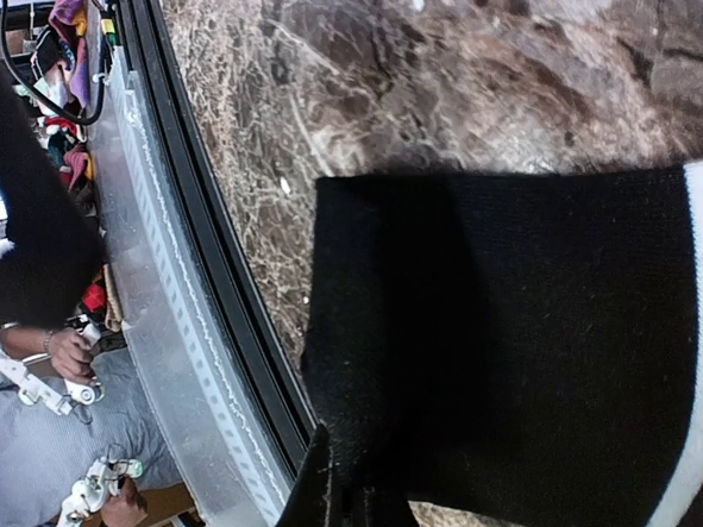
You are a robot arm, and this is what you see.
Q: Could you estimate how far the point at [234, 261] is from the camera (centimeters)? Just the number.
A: 15.4
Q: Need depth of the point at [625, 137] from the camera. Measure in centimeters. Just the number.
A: 4.7
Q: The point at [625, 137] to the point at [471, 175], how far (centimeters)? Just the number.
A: 2.8
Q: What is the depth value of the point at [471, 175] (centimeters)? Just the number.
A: 6.8
